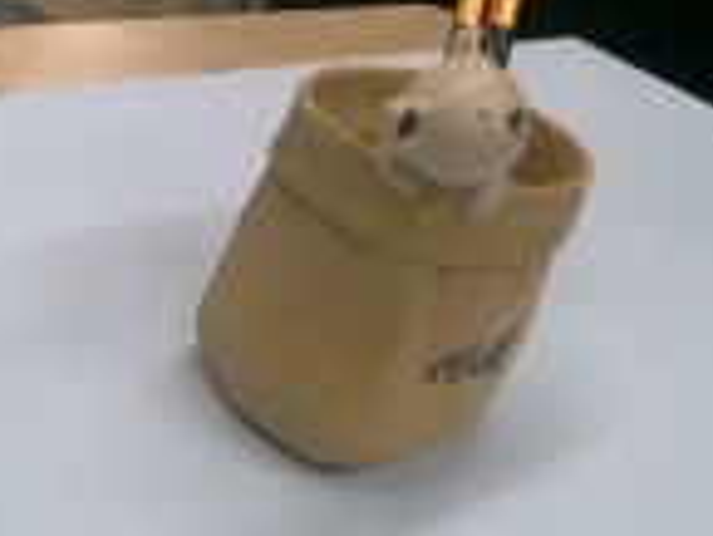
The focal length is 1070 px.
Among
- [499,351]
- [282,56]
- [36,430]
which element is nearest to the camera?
[36,430]

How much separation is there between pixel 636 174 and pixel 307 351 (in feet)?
0.94

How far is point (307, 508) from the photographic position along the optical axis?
245mm

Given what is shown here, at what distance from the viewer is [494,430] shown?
11.59 inches

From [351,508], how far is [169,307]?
81mm

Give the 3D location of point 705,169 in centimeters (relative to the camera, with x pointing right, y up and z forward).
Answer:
(16.1, 4.7, 52.2)

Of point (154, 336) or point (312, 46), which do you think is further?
point (312, 46)

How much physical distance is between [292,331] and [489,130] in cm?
6.8

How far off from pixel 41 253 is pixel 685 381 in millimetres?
202

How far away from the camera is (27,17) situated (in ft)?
7.14

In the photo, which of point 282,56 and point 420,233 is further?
point 282,56

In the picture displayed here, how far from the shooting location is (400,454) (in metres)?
0.26

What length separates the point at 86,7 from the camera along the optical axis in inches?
84.84

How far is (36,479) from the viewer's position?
0.23 m

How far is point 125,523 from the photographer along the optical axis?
22.3cm

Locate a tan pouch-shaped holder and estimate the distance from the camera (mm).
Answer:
[395,282], 234 mm

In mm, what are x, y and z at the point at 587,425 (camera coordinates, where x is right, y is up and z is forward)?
(63, -44, 311)

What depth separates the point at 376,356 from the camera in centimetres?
24.1
